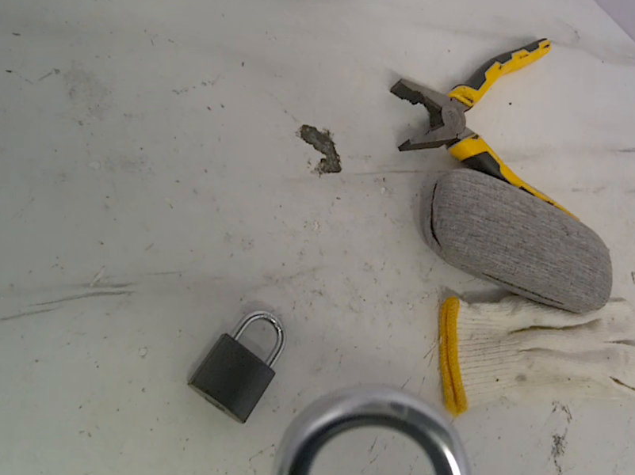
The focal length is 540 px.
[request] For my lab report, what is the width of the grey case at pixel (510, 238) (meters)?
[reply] 0.061 m, roughly.
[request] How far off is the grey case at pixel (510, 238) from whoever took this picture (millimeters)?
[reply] Roughly 336 mm from the viewpoint.
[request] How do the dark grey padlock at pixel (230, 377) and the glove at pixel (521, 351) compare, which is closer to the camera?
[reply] The dark grey padlock is nearer.
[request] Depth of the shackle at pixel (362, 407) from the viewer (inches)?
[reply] 3.2 in, roughly.
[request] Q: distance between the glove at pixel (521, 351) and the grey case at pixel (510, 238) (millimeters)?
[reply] I get 71 mm.
